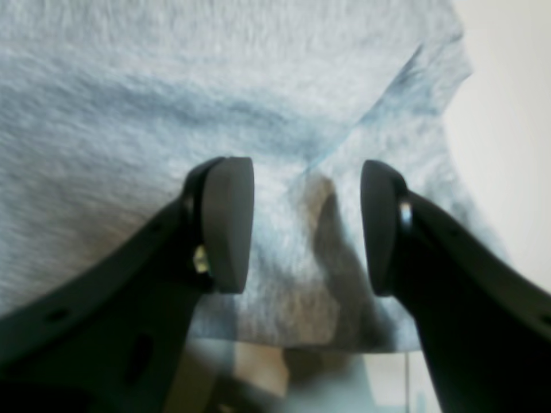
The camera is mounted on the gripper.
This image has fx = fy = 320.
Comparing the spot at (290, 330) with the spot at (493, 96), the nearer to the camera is the spot at (290, 330).
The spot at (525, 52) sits 0.184 metres from the camera.
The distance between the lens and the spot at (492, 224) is 0.161 metres.
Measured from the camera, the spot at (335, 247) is 0.140 metres away.
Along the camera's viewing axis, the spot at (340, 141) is 0.149 metres out.
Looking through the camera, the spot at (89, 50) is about 0.137 metres away.
